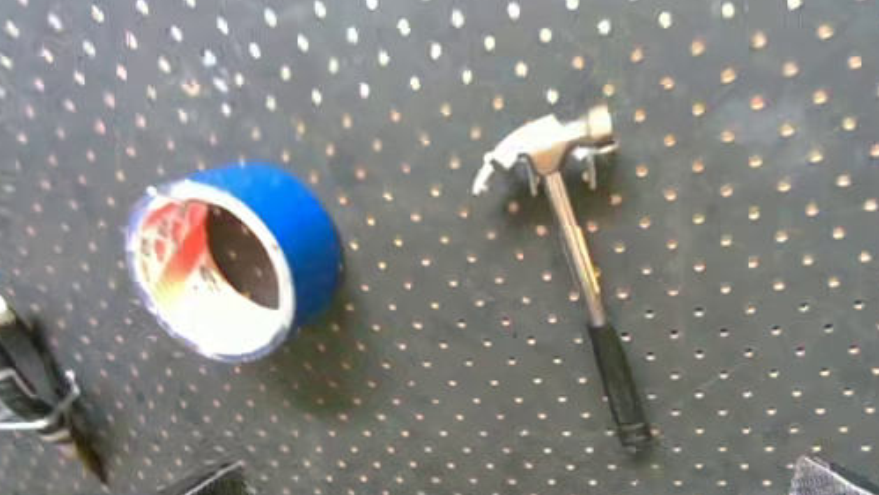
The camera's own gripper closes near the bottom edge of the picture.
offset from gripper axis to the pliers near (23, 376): 12 in to the left; 6 in down
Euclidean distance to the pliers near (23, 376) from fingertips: 16 in
